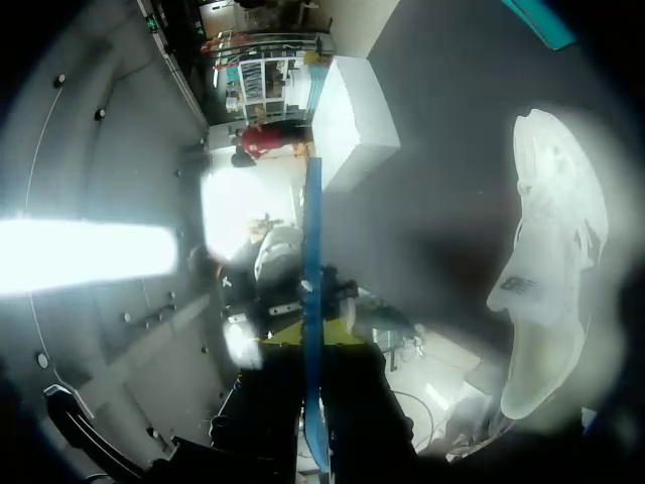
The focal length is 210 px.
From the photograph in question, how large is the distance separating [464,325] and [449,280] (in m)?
0.086

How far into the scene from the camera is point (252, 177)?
4477 mm

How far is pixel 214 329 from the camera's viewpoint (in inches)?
168.01

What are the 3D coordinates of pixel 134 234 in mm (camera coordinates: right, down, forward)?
(-2516, -142, 2158)

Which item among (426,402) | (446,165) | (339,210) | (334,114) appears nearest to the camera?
(446,165)

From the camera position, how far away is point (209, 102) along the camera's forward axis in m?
3.851

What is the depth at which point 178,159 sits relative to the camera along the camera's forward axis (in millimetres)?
3337

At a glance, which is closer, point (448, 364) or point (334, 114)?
point (334, 114)

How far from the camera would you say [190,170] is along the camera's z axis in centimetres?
389.3

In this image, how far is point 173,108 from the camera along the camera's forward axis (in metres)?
2.668

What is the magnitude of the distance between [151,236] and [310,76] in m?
3.150

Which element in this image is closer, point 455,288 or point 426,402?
point 455,288

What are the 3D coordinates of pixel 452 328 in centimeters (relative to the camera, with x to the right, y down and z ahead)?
(25.5, 15.6, 31.7)

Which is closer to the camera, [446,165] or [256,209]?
[446,165]

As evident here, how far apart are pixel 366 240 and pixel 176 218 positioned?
156.71 inches

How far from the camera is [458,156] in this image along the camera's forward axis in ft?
0.841

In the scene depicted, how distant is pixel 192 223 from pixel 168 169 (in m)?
1.412

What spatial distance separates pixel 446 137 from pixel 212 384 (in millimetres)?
5296

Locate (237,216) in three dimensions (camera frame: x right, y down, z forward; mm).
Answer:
(-1714, -619, 4407)

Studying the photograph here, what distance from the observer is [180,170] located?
3.464 metres

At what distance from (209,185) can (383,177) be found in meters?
4.693

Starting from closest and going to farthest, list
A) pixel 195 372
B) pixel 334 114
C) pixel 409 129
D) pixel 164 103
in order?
pixel 409 129
pixel 334 114
pixel 164 103
pixel 195 372

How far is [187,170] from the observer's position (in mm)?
3770
